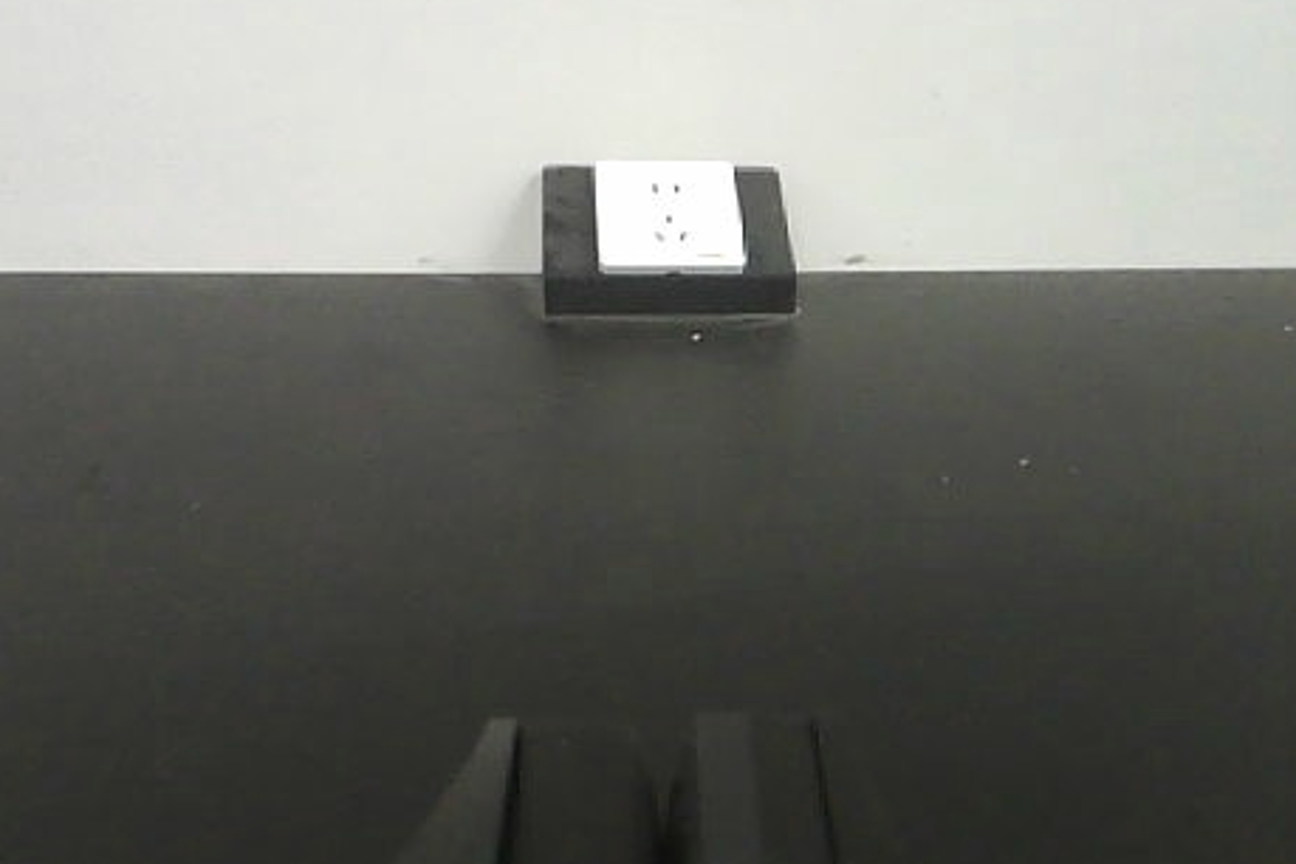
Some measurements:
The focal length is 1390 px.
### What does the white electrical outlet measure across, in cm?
8 centimetres

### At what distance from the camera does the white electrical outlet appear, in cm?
82 centimetres

